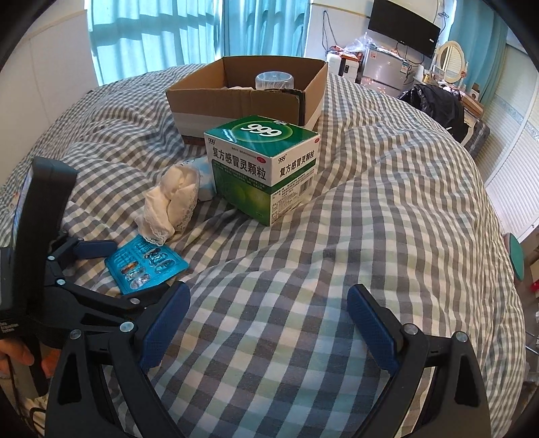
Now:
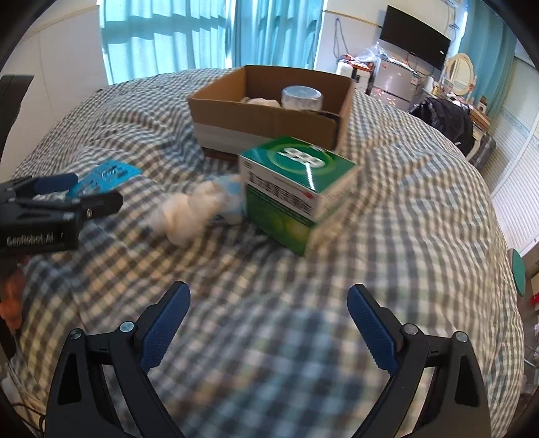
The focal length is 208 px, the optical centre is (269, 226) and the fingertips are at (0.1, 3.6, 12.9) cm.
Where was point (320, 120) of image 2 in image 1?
[285, 97]
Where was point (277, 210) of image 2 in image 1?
[239, 180]
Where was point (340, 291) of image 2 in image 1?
[298, 254]
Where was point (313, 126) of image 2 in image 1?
[281, 106]
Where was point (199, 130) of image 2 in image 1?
[179, 119]
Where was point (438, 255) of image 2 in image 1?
[412, 220]
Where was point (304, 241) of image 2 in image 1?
[266, 210]
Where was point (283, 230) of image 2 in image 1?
[246, 200]
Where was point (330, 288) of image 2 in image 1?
[289, 252]
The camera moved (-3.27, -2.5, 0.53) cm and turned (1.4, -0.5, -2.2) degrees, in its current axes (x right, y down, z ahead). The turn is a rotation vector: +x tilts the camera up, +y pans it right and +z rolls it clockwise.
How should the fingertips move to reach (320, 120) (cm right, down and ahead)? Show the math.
Same point in image 1: (285, 97)
Lens distortion: too large to triangulate
Depth by eye ≈ 20.5 cm
Right of the camera ≈ 5.7 cm
Down from the camera ≈ -11.8 cm
Offset = (right, down, depth) - fingertips = (5.7, -11.8, 20.5) - (0.1, 3.6, 12.9) = (5.6, -15.4, 7.6) cm
Is that point where the fingertips would close? no
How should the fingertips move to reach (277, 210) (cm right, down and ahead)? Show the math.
Same point in image 1: (239, 180)
Lens distortion: small
With the camera's turn undone = (239, 180) rotated by (-1.4, 0.5, 2.2) degrees = (243, 184)
Disparity in x = 243 - 277 = -34 px
Pixels from centre = 243 - 269 = -26 px
Depth = (focal length · move right - pixels from centre · move ahead) / disparity = (208 · (-3.27) - (-26) · 0.53) / (-34) = (-680.16 - (-13.78)) / (-34) = -666.38 / (-34) = 19.6 cm
Right of the camera = (x - centre x) · depth / focal length = (277 - 269) · 19.6 / 208 = 0.8 cm
Down from the camera = (y - centre y) · depth / focal length = (210 - 226) · 19.6 / 208 = -1.5 cm
Offset = (right, down, depth) - fingertips = (0.8, -1.5, 19.6) - (0.1, 3.6, 12.9) = (0.7, -5.1, 6.7) cm
Is that point where the fingertips would close? no
